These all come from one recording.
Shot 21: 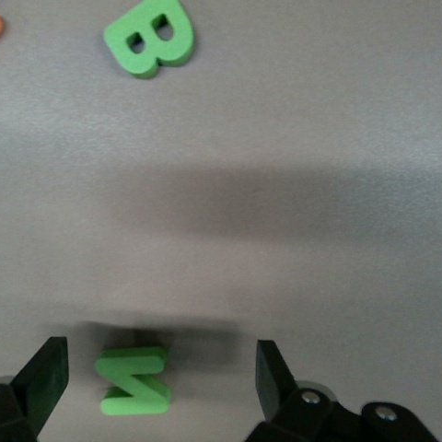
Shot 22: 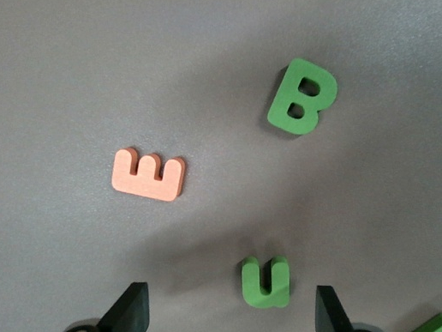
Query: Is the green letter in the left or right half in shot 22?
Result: Right
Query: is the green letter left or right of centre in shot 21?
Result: Left
